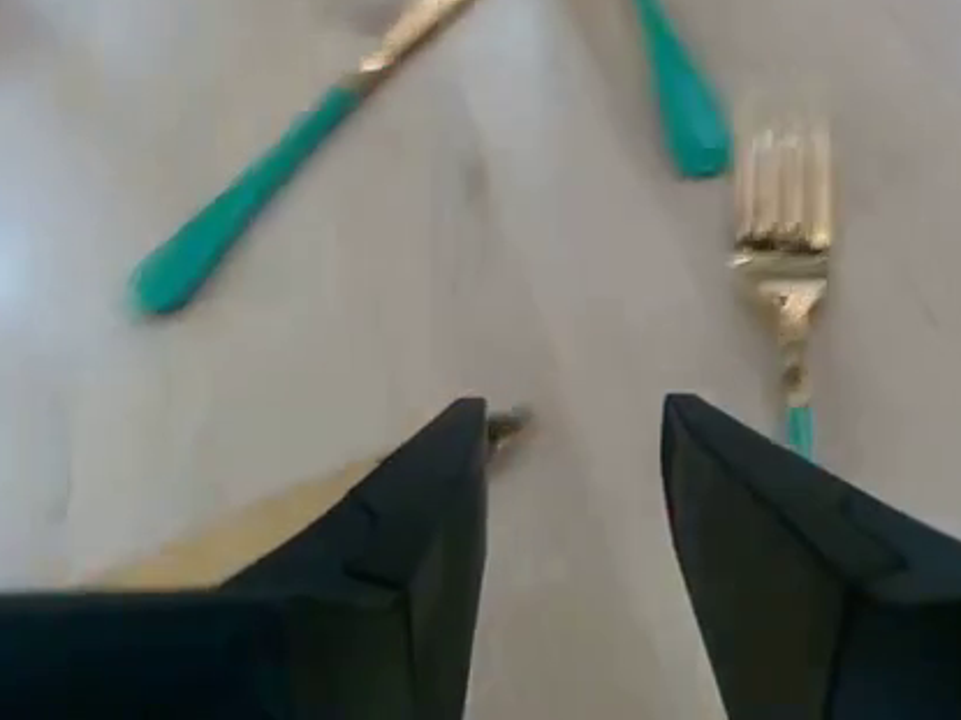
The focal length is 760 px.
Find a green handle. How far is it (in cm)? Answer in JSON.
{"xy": [170, 278], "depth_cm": 23.7}
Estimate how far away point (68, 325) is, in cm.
23.7
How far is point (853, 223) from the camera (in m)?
0.209
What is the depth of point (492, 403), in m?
0.199
